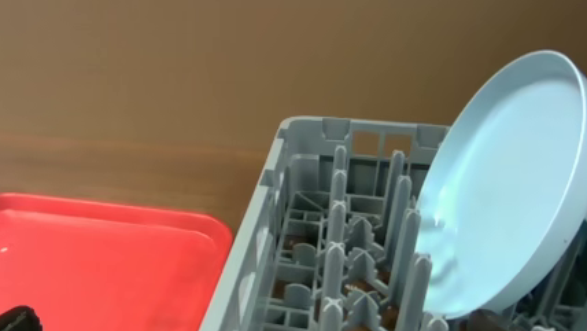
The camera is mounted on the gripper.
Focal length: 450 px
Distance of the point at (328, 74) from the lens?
57.2 centimeters
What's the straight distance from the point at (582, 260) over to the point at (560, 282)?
2.6 centimeters
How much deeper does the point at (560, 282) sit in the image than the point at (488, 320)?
24.4 centimeters
